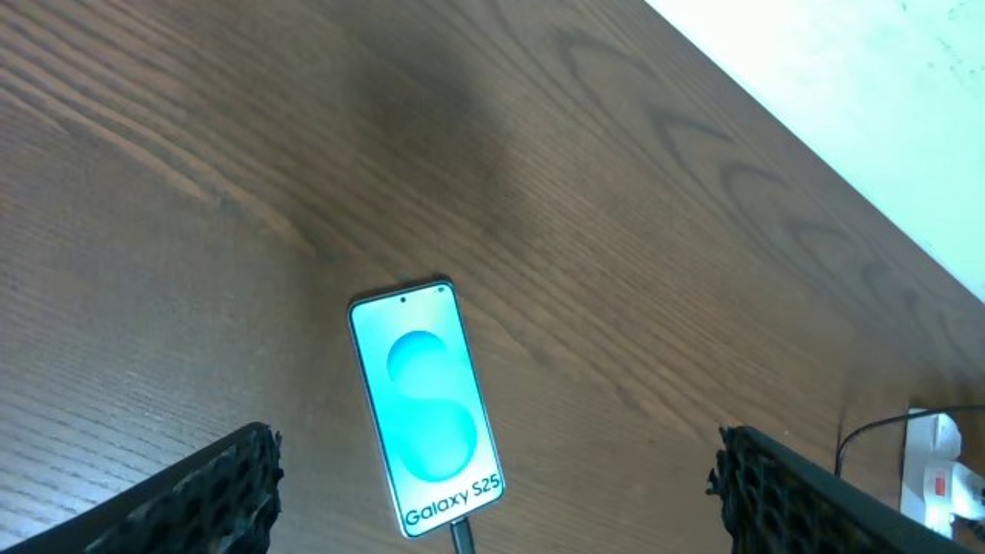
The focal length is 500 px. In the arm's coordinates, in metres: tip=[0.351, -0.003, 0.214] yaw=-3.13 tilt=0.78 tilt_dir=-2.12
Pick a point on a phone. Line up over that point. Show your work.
Phone: pixel (405, 322)
Spot straight below the gripper: (314, 395)
Gap right in the picture ≈ 0.050 m
Gap up in the picture ≈ 0.044 m
Picture right, in the arm's axes = (cos(yaw), sin(yaw)) = (cos(-3.13), sin(-3.13)) = (-1.000, -0.012)
Picture up, in the arm's axes = (-sin(yaw), cos(yaw)) = (0.012, -1.000)
Move = gap right × picture right + gap up × picture up = 0.050 × (-1.000, -0.012) + 0.044 × (0.012, -1.000) = (-0.049, -0.045) m
Goal = tip + move = (0.351, -0.003) + (-0.049, -0.045) = (0.302, -0.048) m
Distance to move = √((-0.049)² + (-0.045)²) = 0.067 m
Lined up before the move (within 0.02 m)? 0.067 ≥ 0.02, so no
